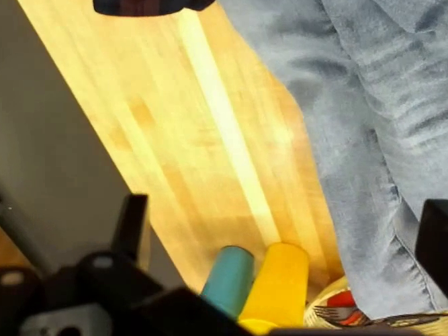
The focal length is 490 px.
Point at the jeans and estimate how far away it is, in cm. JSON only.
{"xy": [408, 18], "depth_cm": 34.6}
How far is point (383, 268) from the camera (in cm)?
50.3
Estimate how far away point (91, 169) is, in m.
2.43
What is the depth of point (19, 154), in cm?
254.5
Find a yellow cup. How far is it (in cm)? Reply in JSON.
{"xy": [274, 307], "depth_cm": 59.7}
